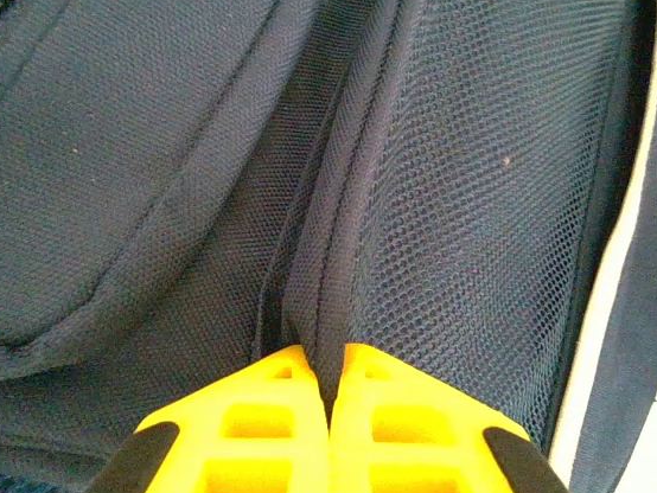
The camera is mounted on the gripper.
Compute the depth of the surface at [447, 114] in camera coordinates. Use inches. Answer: 4.1 in, roughly.
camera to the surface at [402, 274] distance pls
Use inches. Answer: Approximately 3.9 in.
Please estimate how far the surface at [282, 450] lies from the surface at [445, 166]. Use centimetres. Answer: About 7.2 cm apart.
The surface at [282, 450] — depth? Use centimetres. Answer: Roughly 6.0 cm.
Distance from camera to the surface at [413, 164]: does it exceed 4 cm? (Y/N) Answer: Y
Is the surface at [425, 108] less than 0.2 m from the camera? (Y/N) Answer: Y
